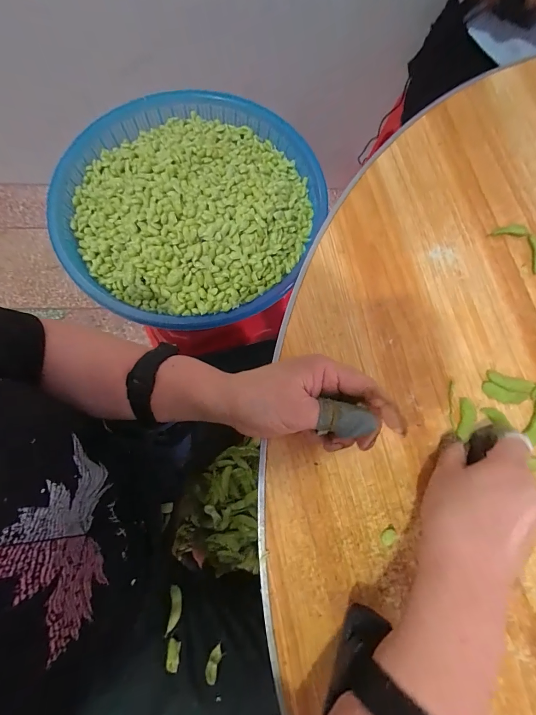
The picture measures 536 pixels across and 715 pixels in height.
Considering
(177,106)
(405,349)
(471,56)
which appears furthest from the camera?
(471,56)

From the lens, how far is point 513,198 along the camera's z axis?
381 mm

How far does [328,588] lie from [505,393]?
236mm

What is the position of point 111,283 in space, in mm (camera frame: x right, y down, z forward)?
(-230, -109, 497)

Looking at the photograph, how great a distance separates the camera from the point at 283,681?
0.848ft

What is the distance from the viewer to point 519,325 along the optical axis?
34.5 centimetres

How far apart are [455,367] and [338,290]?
136 mm

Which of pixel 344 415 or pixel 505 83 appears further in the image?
pixel 505 83

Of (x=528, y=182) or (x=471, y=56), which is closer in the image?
(x=528, y=182)

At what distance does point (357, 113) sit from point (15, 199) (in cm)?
107.4

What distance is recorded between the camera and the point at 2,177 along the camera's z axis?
40.42 inches

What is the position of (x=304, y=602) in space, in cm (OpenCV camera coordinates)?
(2.9, 19.9, 27.5)

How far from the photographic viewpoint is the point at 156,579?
1.442 feet

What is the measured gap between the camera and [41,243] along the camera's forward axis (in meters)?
1.06

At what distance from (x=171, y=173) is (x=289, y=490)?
438 millimetres

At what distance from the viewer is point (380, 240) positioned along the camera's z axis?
0.36 metres

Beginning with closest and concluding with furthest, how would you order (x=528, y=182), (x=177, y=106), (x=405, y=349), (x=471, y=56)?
(x=405, y=349) → (x=528, y=182) → (x=177, y=106) → (x=471, y=56)

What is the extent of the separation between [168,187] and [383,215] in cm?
28.7

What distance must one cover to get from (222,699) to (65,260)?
1.937ft

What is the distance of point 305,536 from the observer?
11.30 inches

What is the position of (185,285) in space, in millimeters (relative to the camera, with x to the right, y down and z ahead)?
(-113, -99, 465)

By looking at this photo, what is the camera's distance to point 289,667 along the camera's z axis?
262 mm

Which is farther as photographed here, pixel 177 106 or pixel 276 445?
pixel 177 106
